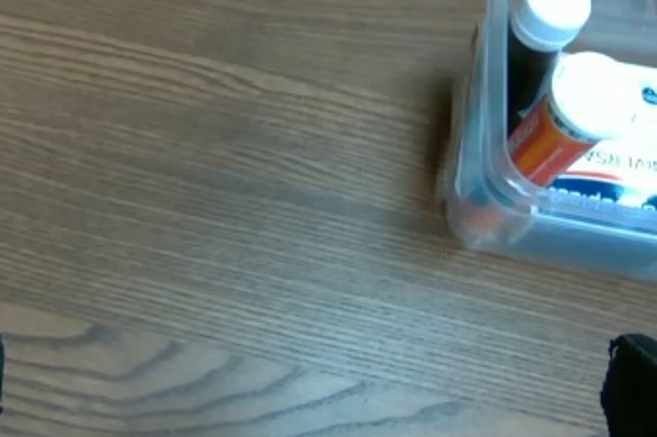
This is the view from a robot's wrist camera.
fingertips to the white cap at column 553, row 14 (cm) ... 23
